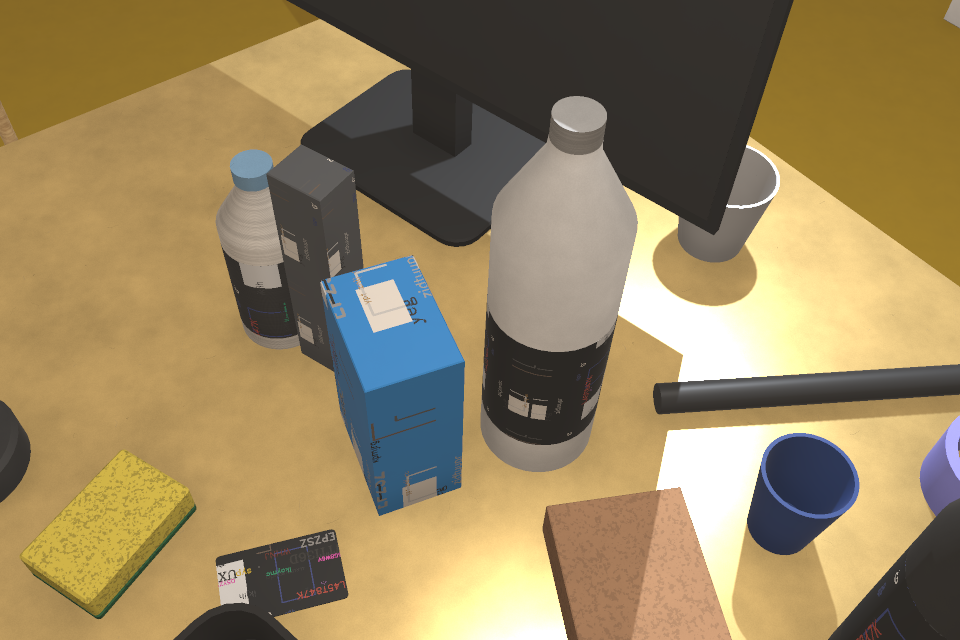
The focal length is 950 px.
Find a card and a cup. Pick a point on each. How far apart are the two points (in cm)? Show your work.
Card: at (284, 574), depth ≈ 67.0 cm
Cup: at (803, 486), depth ≈ 69.6 cm
Offset across the image ≈ 37.9 cm
Depth offset = 69.6 − 67.0 = 2.6 cm
Straight-line distance = √(offset across the image² + depth offset²) = √(37.9² + 2.6²) = 38.0 cm
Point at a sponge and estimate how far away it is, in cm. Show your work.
Location: (109, 533)
Edges: (73, 499), (148, 564)
Span in pixels = √((148 − 73)² + (564 − 499)²) = 99 px
Physical span ≈ 7.0 cm
Distance = focal length × physical span ÷ span in pixels = 950 × 7.0 ÷ 99 = 67.2 cm
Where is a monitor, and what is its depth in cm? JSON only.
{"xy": [530, 60], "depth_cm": 76.7}
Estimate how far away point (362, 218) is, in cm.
88.9
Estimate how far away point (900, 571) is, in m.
0.533
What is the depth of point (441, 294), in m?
0.835
